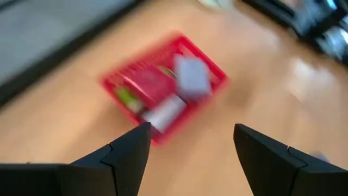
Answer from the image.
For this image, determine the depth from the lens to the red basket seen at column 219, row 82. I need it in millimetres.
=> ~277 millimetres
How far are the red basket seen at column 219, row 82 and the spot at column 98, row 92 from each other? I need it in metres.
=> ~0.189 metres
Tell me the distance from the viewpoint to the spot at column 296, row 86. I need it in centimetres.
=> ~37.5 centimetres
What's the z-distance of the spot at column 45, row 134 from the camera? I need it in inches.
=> ~9.0 inches
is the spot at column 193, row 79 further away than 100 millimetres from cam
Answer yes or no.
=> Yes
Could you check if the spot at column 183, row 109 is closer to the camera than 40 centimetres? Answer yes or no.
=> Yes
